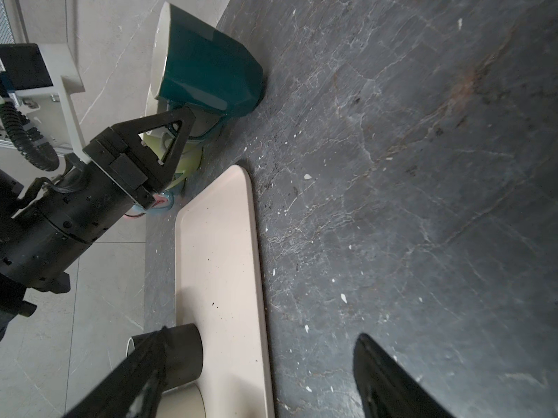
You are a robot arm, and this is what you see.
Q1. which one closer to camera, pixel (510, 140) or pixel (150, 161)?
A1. Pixel (510, 140).

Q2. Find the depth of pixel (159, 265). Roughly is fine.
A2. That's 59 cm.

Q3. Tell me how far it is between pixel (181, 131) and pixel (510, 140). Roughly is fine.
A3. Approximately 25 cm.

